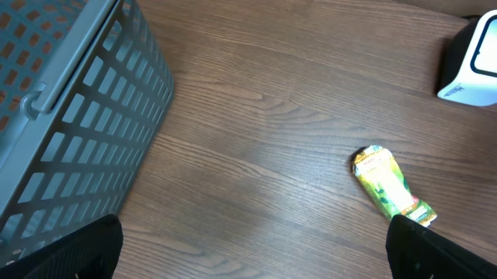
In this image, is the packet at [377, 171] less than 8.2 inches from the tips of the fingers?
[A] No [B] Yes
[A]
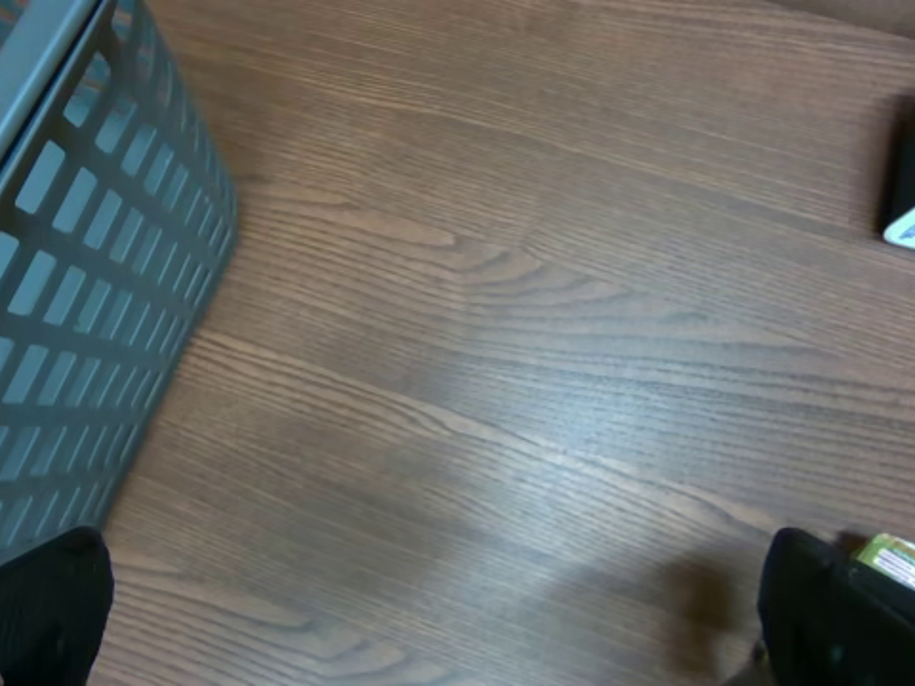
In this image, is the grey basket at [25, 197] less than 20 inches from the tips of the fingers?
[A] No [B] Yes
[B]
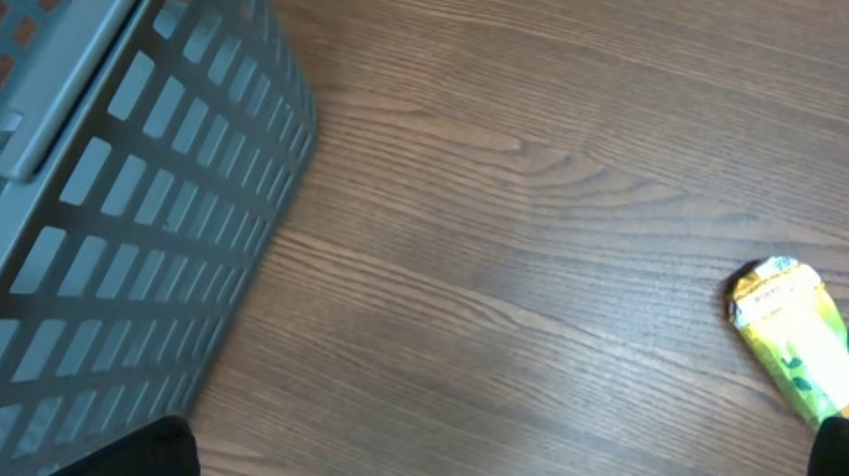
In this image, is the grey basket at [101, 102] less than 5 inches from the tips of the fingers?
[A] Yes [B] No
[B]
